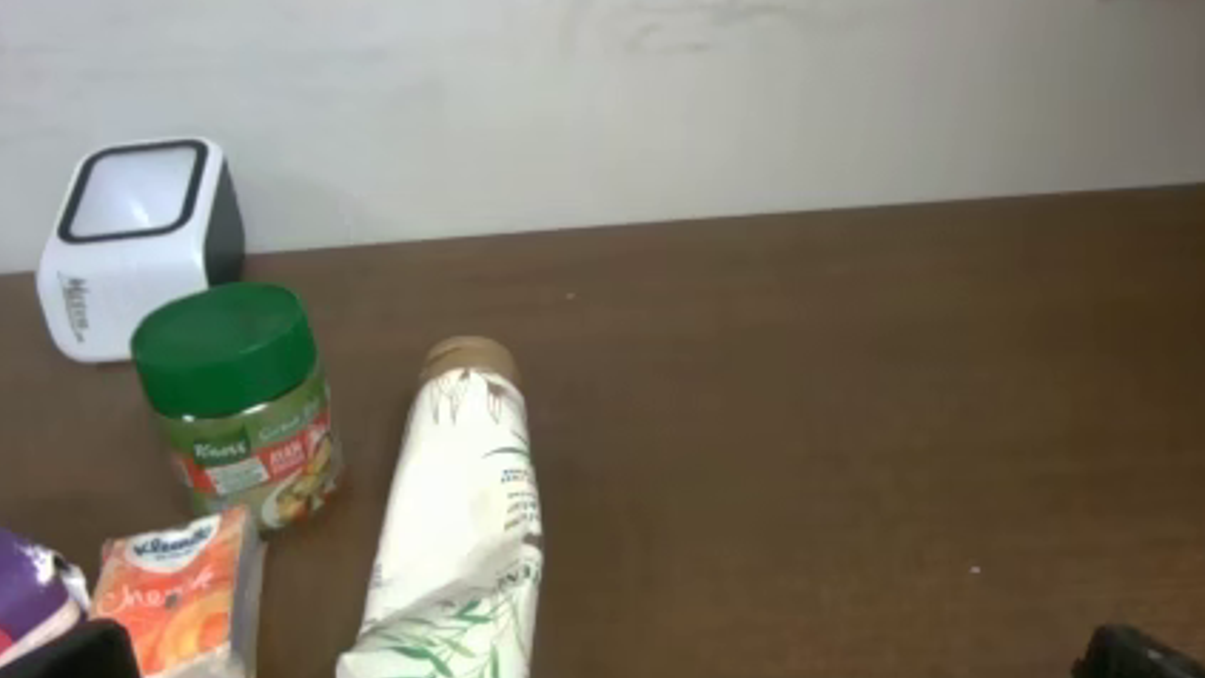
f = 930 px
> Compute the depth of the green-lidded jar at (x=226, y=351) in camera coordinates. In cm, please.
34.0 cm
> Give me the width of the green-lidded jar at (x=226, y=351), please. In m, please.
0.060 m
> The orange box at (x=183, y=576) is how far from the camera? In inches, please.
12.7 in
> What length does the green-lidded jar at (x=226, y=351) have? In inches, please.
3.9 in
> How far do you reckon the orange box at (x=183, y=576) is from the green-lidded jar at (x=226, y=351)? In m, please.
0.081 m
